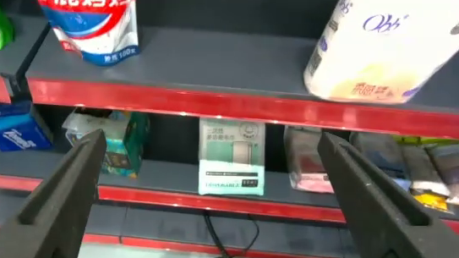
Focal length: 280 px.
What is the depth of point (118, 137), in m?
0.625
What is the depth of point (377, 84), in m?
0.356
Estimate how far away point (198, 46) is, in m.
0.449
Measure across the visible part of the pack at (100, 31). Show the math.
Real span ~ 13.1 cm
Edge pixels: (53, 31), (136, 31)
Span in pixels = 136 - 53 = 83 px
